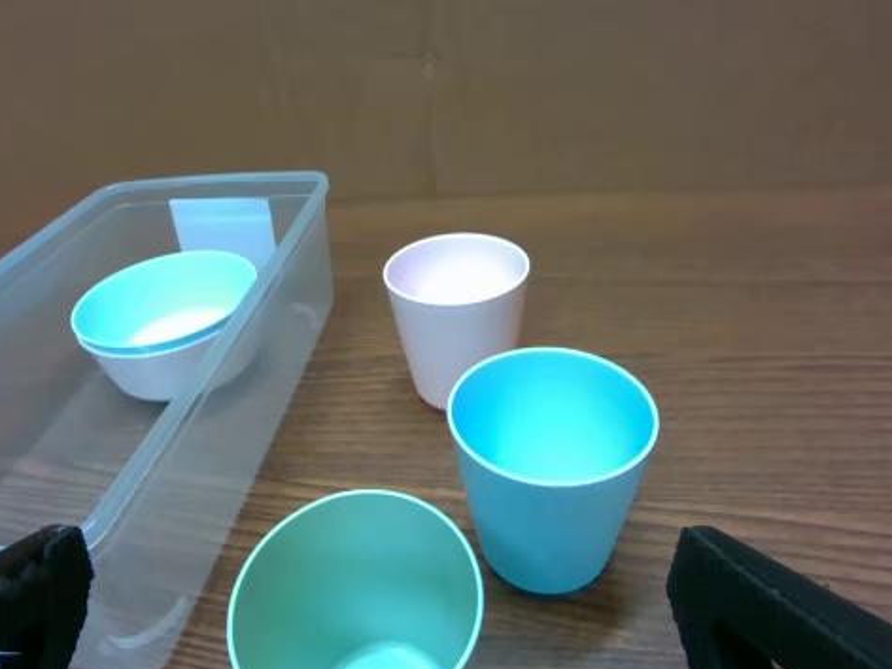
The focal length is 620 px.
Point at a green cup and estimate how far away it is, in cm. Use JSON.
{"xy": [358, 603], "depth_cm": 23.0}
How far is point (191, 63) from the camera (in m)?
0.59
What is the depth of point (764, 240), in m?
0.47
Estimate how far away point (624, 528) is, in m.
0.28
